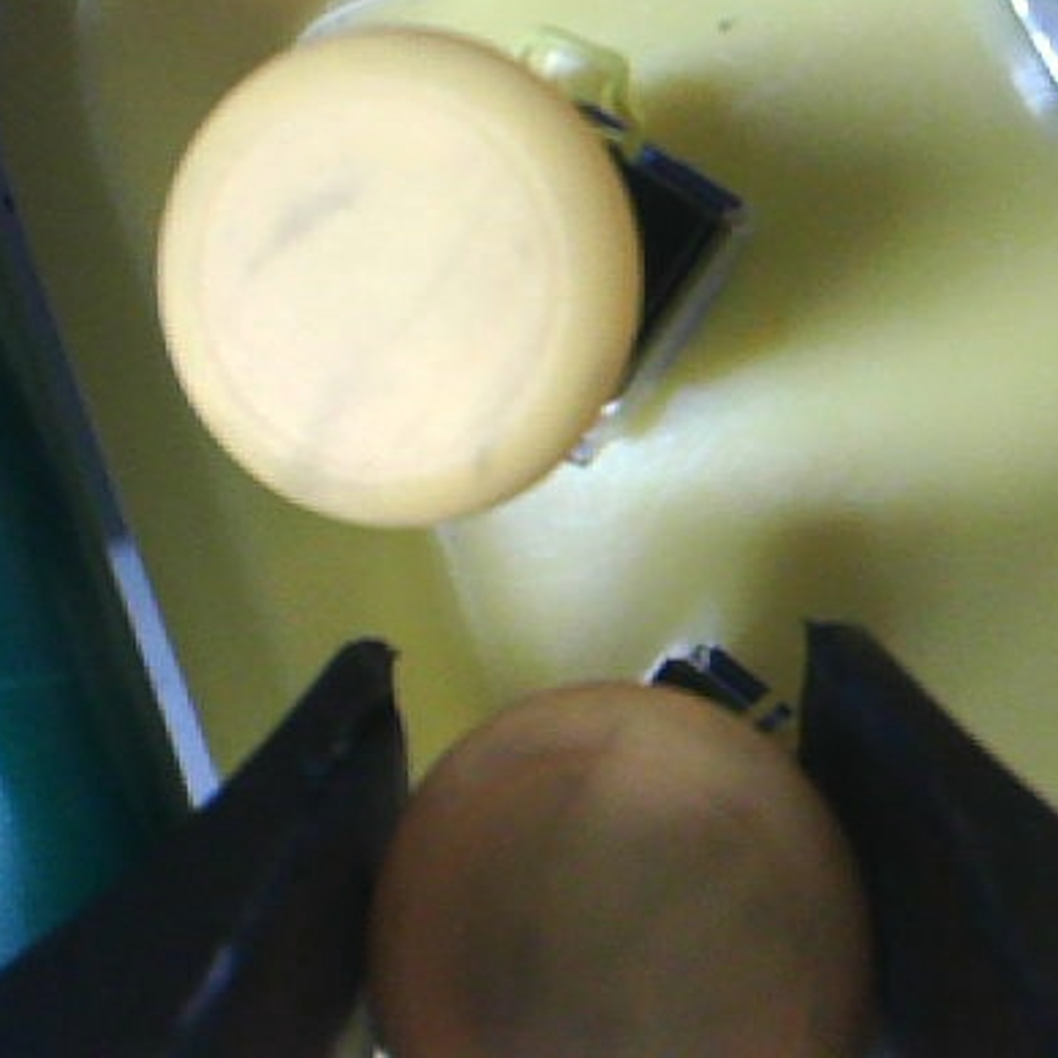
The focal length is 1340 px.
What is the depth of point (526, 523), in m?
0.18
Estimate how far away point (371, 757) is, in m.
0.10
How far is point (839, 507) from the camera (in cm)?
17.4
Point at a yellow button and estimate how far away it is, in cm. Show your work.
Pixel: (403, 257)
Edge pixels: (399, 31), (399, 523)
Size in the image = 523 - 31 = 492 px
Actual size ≈ 3.8 cm
Distance = focal length × actual size / size in the image = 1340 × 3.8 / 492 = 10.3 cm
